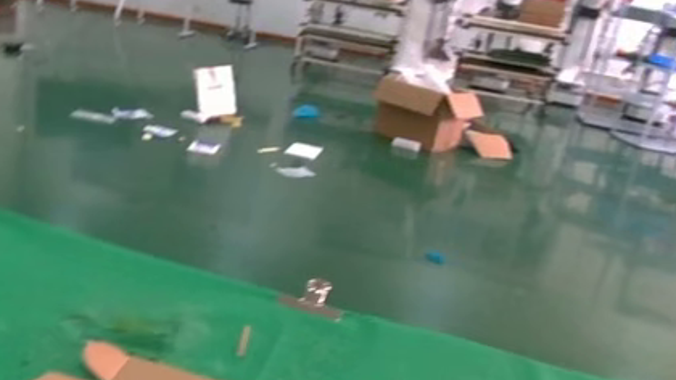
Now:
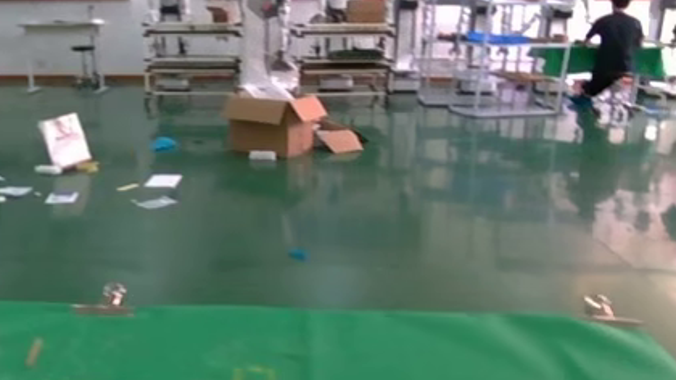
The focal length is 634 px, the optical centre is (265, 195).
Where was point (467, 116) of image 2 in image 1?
[629, 144]
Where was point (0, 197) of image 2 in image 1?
[147, 134]
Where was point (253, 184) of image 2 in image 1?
[387, 171]
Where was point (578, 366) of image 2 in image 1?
out of view
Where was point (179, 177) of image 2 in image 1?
[319, 150]
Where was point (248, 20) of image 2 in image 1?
[416, 1]
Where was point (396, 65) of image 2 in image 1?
[560, 75]
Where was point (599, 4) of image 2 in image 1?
out of view
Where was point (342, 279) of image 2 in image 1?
[472, 293]
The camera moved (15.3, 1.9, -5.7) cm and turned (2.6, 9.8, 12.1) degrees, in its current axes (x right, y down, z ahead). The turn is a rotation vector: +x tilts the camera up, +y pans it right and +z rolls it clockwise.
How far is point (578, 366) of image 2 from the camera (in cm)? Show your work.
Same point in image 1: out of view, so can't triangulate
Estimated depth: about 64.6 cm
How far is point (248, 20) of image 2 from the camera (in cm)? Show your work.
Same point in image 1: (416, 1)
Lens distortion: small
Corrected for the turn = (416, 1) rotated by (-2.6, -9.8, -12.1) degrees = (265, 20)
Parallax in x = 265 - 248 = 17 px
Pixels from centre = 265 - 265 = 0 px
Depth = (focal length * move right - pixels from centre * move ahead) / parallax = (634 * 15.3 - 0 * (-5.7)) / 17 = (9700.2 - 0) / 17 = 9700.2 / 17 = 570.6 cm
